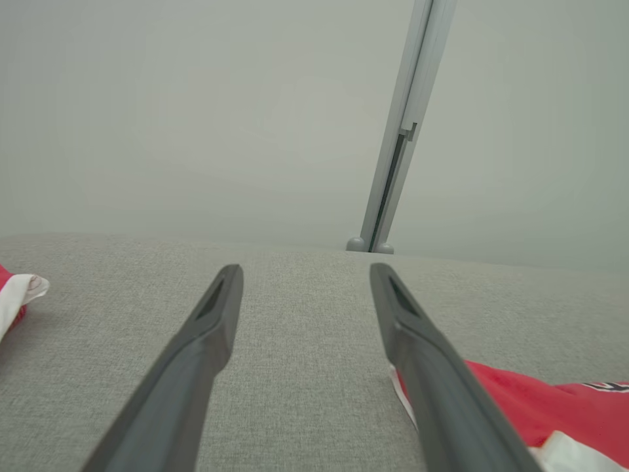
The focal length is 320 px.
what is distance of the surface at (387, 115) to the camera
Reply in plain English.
Relative to the camera, the surface at (387, 115) sits at a depth of 0.64 m.

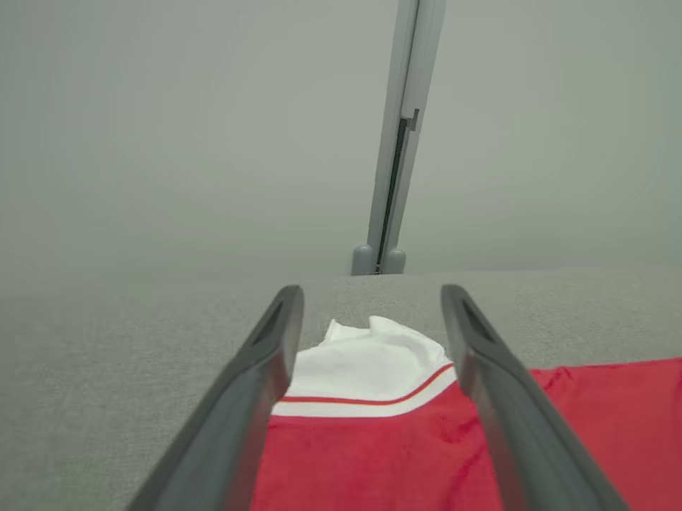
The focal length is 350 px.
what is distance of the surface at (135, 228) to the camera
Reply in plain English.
Relative to the camera, the surface at (135, 228) sits at a depth of 0.62 m.

